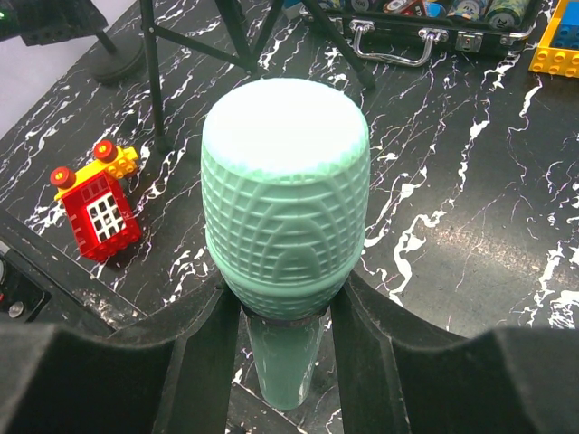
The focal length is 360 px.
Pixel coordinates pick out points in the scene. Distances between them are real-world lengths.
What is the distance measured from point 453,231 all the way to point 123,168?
1.347 feet

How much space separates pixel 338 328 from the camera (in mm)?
112

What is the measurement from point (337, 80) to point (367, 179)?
17.39 inches

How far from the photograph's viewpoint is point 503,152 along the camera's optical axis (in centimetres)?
37.1

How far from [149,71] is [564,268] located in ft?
1.575

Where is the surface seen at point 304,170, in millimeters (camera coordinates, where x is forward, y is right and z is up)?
(67, 3, 9)

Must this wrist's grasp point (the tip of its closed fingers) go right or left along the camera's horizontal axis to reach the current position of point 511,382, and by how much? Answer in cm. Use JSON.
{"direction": "right", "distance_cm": 2.1}

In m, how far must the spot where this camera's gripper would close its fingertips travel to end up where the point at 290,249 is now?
0.073

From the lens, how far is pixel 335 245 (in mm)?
82

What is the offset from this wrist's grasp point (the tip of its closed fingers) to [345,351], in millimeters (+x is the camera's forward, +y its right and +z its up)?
(-49, 17, -17)

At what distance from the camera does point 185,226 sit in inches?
17.08

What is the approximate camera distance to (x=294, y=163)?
2.64 inches

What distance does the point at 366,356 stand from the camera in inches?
2.85

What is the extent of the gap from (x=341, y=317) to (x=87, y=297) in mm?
425

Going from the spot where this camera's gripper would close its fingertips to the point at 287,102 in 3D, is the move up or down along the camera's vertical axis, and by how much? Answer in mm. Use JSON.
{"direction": "up", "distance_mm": 46}

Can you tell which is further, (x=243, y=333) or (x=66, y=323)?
(x=66, y=323)

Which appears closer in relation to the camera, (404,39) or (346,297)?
(346,297)

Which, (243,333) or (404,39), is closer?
(243,333)

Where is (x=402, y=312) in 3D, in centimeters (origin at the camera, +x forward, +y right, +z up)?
(9.0, 2.9, -2.3)

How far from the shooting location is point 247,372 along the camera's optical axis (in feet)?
1.108

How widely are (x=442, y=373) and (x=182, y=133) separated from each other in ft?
1.706

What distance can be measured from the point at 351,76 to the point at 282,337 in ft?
1.418

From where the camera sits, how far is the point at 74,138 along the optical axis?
0.572m

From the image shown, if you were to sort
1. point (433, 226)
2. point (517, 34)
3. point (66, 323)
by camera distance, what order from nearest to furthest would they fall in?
1. point (433, 226)
2. point (517, 34)
3. point (66, 323)

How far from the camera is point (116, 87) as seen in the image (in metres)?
0.609

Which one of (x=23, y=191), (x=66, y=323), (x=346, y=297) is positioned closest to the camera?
(x=346, y=297)

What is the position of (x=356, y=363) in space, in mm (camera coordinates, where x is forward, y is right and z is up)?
(82, 16, -33)
